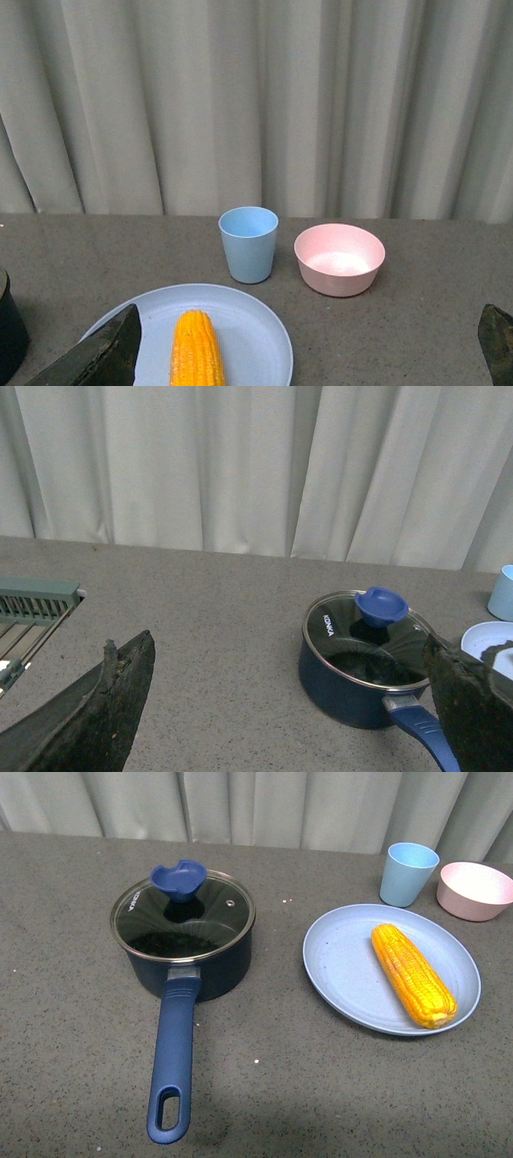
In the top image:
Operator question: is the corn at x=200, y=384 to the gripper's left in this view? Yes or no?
Yes
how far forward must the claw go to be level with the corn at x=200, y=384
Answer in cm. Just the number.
16.3
